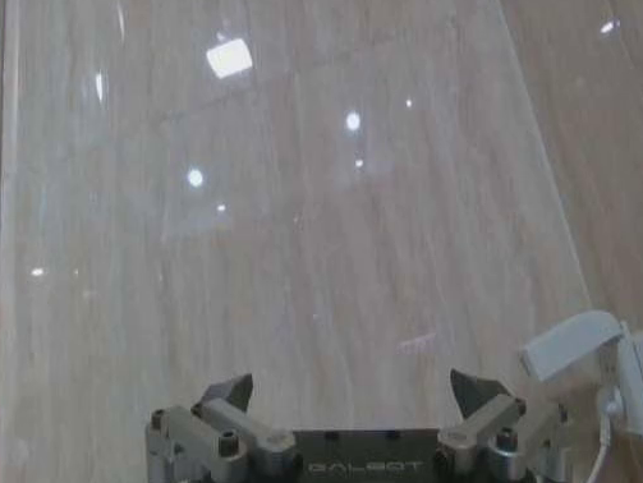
Find the depth of point [410, 367]. 63.9 centimetres
Depth order question: does point [331, 0] come after point [607, 238] going away from the camera? Yes or no? yes
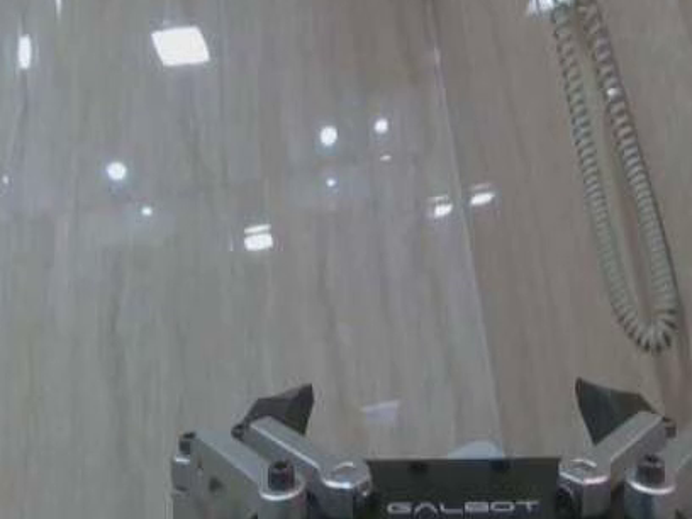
Find the depth of point [302, 275]. 111.0 centimetres
Depth order question: does point [545, 365] come after point [206, 239] going away from the camera? Yes or no? no
